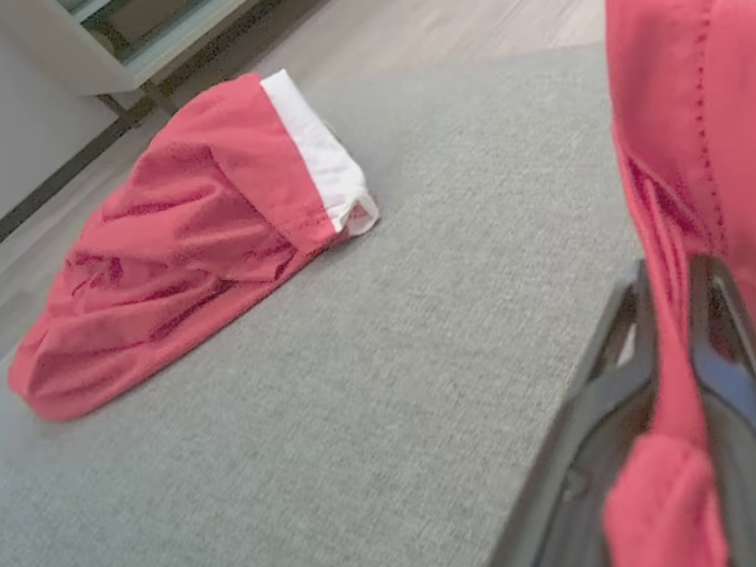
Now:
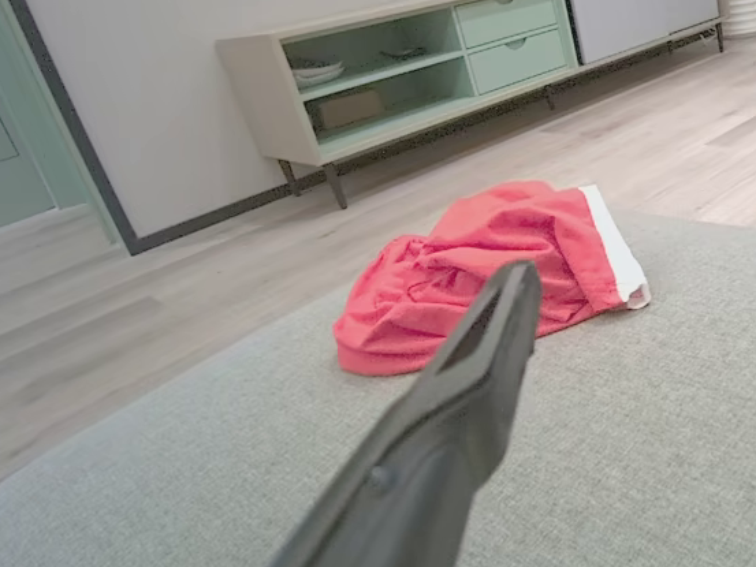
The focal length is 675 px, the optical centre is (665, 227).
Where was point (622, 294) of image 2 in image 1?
[335, 220]
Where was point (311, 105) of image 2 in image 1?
[95, 23]
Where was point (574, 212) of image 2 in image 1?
[250, 122]
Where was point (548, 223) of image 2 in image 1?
[208, 154]
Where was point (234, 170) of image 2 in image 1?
[56, 120]
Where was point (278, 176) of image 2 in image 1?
[106, 113]
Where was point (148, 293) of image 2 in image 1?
[18, 286]
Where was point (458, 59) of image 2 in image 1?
out of view
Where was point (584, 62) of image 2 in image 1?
out of view
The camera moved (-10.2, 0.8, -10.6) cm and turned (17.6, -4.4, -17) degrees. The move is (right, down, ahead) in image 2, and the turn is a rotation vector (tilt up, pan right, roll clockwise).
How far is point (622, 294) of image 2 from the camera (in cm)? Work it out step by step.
Match in image 1: (335, 220)
Lens distortion: small
With the camera's turn undone = (335, 220) rotated by (-17.6, 4.4, 17) degrees = (376, 337)
Parallax in x = 376 - 622 = -246 px
Pixels from centre = 376 - 665 = -289 px
Depth = (focal length · move right - pixels from centre · move ahead) / parallax = (675 · (-10.2) - (-289) · (-10.6)) / (-246) = (-6885 - 3063.4) / (-246) = -9948.4 / (-246) = 40.4 cm
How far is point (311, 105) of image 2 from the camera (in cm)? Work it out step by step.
Match in image 1: (95, 23)
Lens distortion: too large to triangulate
Estimated depth ≈ 200.0 cm
